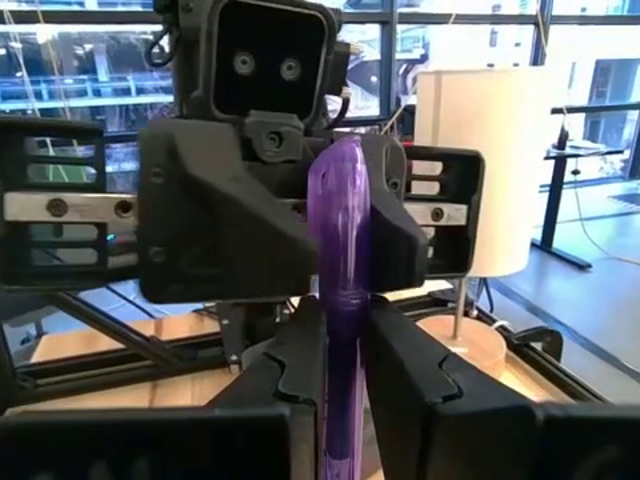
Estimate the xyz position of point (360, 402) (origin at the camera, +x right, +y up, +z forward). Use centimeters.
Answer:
(0.9, -3.8, 10.1)

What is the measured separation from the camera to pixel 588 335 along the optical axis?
2.209 meters

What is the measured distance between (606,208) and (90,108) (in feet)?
14.890

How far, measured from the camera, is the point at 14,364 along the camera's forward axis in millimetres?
568

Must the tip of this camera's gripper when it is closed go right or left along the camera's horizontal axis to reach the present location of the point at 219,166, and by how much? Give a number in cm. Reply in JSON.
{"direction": "left", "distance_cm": 3.4}

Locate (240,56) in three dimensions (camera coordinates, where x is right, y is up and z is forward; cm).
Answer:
(-3.1, 7.0, 16.5)

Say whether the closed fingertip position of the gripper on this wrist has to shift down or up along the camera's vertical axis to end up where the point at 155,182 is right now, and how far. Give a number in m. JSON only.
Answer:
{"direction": "up", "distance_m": 0.036}

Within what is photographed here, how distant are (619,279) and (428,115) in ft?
9.534

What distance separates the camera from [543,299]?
257.2 cm

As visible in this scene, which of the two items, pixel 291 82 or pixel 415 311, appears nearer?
pixel 291 82

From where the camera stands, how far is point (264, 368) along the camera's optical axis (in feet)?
0.225

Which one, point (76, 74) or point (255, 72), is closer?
point (255, 72)

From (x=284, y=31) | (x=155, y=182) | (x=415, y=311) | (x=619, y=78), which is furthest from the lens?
(x=619, y=78)

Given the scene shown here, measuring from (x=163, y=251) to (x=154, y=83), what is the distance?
152.35 inches

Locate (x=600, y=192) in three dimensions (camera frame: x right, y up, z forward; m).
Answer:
(2.648, 0.447, 4.140)

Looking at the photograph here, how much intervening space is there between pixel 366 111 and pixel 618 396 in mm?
2473

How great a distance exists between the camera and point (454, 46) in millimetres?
3456

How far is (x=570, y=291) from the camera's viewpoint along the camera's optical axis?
265.4 centimetres

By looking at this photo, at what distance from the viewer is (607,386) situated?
1858 mm

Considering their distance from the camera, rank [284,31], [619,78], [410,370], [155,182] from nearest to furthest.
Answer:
1. [410,370]
2. [155,182]
3. [284,31]
4. [619,78]

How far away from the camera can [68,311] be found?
55.6cm

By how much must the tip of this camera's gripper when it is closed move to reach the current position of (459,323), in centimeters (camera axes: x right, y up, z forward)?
(20.0, -10.5, 54.1)

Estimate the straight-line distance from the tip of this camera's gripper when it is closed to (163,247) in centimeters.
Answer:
5.8

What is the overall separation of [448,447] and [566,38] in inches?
180.79

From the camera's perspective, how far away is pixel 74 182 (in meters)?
0.142

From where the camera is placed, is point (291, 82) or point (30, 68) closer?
point (291, 82)

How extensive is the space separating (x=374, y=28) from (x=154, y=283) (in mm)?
3517
